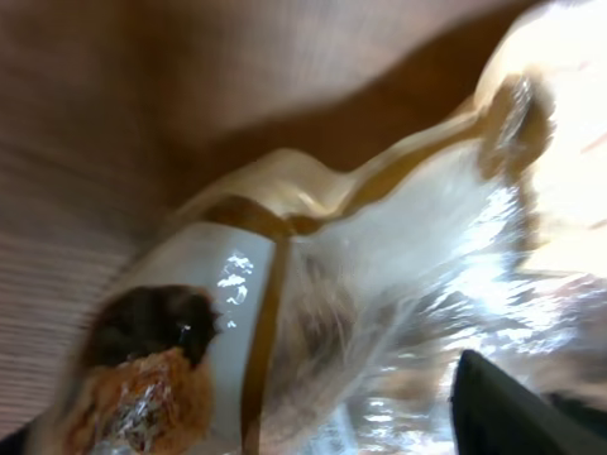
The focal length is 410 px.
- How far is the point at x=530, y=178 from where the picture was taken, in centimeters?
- 11.3 cm
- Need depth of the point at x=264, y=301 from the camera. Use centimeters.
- 10.5 cm
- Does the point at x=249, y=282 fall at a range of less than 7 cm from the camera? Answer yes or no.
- no
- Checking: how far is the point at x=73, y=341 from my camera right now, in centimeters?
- 12.4 cm
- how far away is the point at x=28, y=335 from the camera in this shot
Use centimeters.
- 12.1 cm
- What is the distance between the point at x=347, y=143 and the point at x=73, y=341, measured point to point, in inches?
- 4.0 in
